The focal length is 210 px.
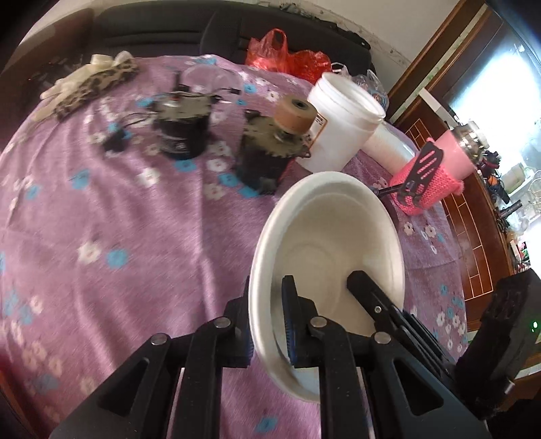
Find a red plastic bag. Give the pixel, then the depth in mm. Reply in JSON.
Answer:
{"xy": [283, 56], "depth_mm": 637}

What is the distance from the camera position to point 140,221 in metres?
0.156

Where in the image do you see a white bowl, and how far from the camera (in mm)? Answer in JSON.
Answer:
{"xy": [333, 236], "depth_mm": 141}

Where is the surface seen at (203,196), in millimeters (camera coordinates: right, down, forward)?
(-62, -29, 186)

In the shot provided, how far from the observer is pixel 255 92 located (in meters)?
0.283

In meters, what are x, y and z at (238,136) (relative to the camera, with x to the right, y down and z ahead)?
(-0.038, -0.110, 0.233)

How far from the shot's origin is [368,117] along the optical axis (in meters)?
0.168

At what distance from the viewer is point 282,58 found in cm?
64.3

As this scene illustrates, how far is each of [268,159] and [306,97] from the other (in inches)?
9.52

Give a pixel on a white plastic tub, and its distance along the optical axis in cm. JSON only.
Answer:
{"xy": [341, 125], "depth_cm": 17.9}

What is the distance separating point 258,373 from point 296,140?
0.668 feet

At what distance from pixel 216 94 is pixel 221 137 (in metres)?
0.058

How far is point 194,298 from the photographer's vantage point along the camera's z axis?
14.6 centimetres

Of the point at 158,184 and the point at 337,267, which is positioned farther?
the point at 158,184

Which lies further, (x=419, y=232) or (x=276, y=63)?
(x=276, y=63)

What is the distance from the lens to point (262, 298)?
0.254ft

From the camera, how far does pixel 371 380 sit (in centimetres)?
5.5

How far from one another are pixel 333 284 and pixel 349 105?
6.39 inches

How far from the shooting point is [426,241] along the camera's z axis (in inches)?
10.66

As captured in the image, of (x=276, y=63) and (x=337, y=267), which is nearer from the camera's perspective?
(x=337, y=267)
